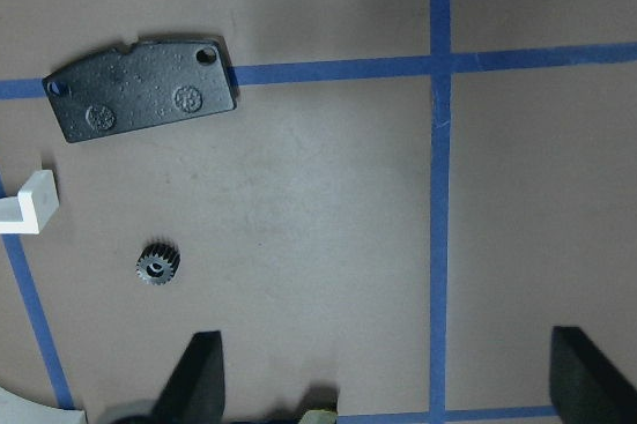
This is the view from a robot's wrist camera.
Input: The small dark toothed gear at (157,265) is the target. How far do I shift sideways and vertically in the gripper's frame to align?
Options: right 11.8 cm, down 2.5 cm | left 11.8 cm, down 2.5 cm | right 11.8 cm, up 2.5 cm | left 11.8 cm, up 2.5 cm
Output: left 11.8 cm, down 2.5 cm
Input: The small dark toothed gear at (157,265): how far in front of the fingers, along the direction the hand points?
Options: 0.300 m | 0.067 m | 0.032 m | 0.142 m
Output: 0.142 m
